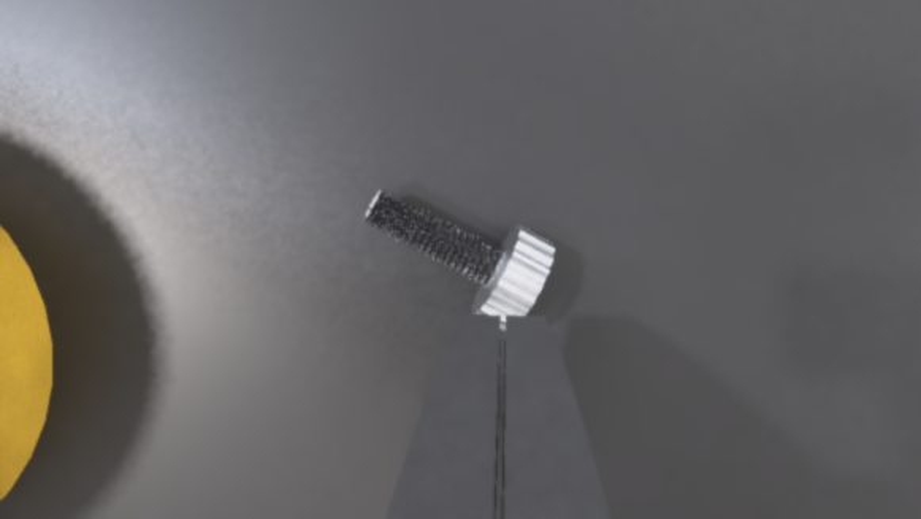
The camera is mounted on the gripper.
Input: With 2.5 centimetres more along my pointing direction, would I still be short of the spot at pixel (x=11, y=97)?
Options: Yes | No
Output: Yes
Input: Camera view: the spot at pixel (x=777, y=86) left or right of the gripper?
Options: left | right
Output: right
Input: Fingertip proximity: the bolt or the spot at pixel (x=126, y=469)?
Options: the spot at pixel (x=126, y=469) | the bolt
Output: the bolt
Input: How far does the spot at pixel (x=777, y=86) lie from the point of view of this shot?
Options: 18.4 centimetres | 12.9 centimetres | 9.1 centimetres
Output: 18.4 centimetres
